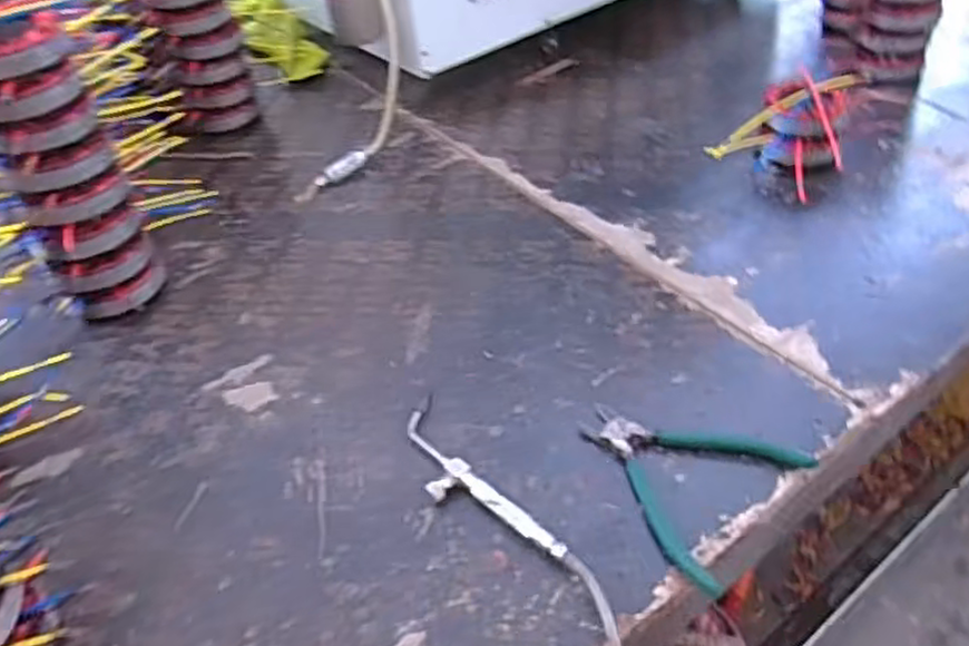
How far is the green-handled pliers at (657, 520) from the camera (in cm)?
52.0
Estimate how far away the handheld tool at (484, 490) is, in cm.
51.8
